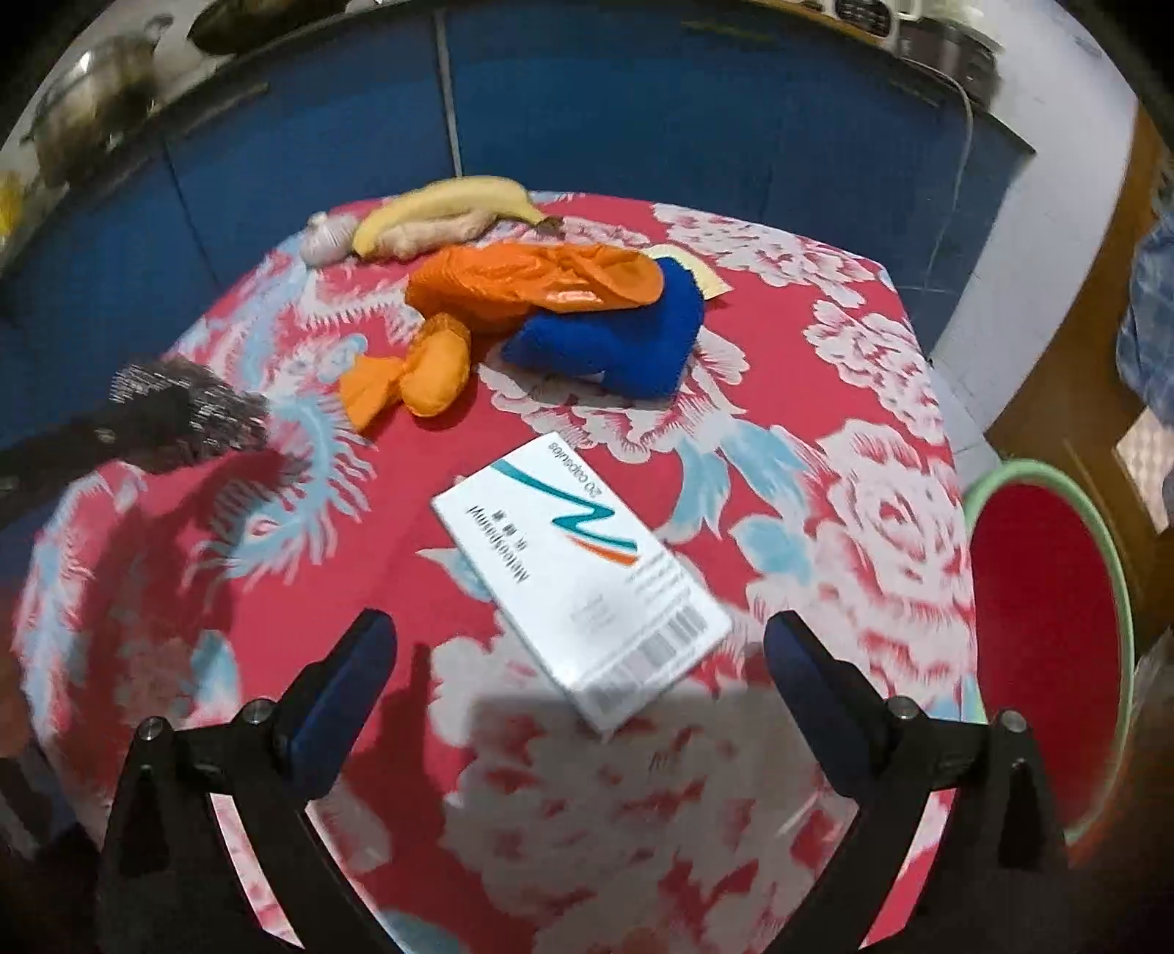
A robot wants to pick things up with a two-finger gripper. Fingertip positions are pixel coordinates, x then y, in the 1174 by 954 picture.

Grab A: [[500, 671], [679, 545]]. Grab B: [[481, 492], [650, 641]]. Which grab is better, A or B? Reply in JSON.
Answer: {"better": "A", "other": "finger_hits_object"}

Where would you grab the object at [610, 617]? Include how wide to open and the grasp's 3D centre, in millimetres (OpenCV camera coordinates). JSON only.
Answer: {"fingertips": [[480, 646], [659, 522]], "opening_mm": 72, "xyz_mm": [-3, 31, 141]}

